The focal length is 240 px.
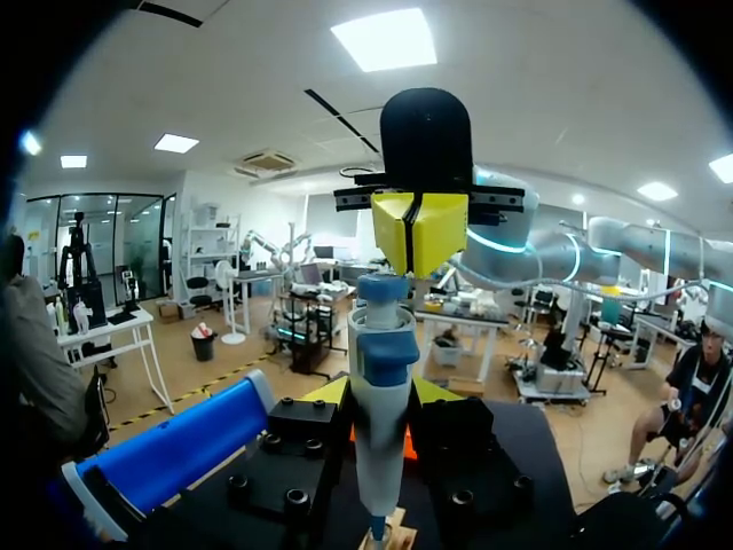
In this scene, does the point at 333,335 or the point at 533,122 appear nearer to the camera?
the point at 533,122

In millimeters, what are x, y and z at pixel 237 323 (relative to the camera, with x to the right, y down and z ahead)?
(-2030, 538, 3070)

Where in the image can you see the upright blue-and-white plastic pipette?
(380, 345)

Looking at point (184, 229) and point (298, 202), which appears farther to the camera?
point (298, 202)

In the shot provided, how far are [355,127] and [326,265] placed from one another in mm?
3591

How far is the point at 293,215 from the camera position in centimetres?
611.1

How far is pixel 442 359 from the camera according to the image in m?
2.395

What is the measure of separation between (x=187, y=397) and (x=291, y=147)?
3.349 metres

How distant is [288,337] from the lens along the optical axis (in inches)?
102.38

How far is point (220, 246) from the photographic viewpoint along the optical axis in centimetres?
401.5

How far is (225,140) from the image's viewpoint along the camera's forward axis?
2.362 m

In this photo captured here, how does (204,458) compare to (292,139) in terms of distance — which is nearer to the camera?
(204,458)

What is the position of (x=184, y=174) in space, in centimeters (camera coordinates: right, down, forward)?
(-355.0, -205.6, 304.6)

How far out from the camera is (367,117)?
2.180 metres

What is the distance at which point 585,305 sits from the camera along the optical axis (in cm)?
234.9

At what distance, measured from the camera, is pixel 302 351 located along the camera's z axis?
241.4 cm

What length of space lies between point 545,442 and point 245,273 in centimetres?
349.8

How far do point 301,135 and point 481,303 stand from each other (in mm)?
2889
